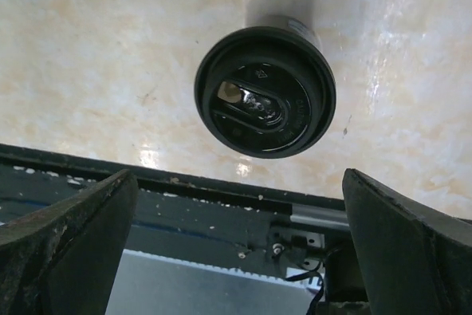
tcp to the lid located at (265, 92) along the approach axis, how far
approx. 2.5 in
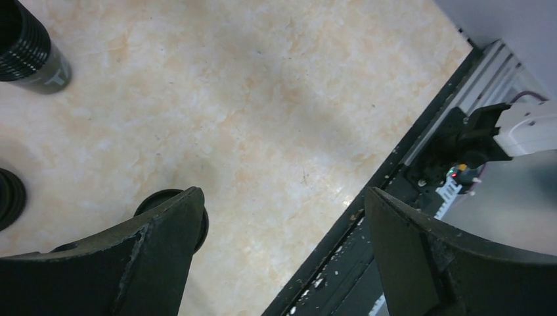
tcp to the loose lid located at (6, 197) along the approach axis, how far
approx. 4.0 in
